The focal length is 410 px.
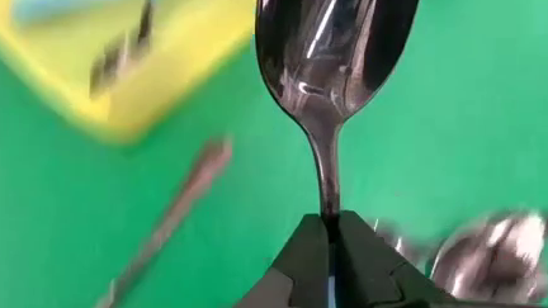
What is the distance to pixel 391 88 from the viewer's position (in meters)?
0.268

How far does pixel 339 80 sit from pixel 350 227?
36 millimetres

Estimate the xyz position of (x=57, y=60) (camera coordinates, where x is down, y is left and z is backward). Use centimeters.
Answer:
(-5.8, 13.5, -25.7)

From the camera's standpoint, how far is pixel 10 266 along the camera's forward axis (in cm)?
21.5

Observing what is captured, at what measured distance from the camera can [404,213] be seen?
23.7 centimetres

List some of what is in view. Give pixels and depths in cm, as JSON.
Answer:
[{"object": "teal-handled spoon", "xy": [339, 20], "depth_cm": 10.0}]

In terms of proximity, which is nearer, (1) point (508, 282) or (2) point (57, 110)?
(1) point (508, 282)

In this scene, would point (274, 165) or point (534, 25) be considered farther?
point (534, 25)

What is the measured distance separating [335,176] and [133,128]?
0.168 metres

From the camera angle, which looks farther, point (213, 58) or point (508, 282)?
point (213, 58)

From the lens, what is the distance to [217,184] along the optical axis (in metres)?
0.238

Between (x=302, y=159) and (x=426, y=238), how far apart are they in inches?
3.32

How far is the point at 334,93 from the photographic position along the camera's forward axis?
0.338 ft

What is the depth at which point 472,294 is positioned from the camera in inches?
7.89

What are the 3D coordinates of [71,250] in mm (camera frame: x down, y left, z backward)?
(52, 109, -220)

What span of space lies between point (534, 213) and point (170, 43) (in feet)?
0.751

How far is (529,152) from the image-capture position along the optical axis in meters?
0.256

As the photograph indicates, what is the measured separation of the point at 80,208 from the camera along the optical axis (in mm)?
229
